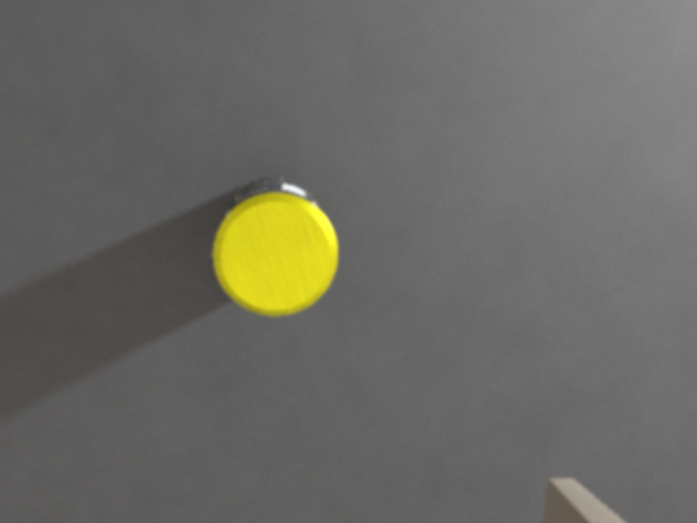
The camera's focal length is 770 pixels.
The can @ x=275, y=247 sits 0.29 m from the gripper's fingertips.
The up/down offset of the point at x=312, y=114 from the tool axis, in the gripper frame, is 0.08 m up.
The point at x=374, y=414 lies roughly 0.44 m from the fingertips.
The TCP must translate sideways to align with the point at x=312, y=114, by 0.04 m to the right.
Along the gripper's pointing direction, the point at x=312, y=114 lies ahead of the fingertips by 0.41 m.
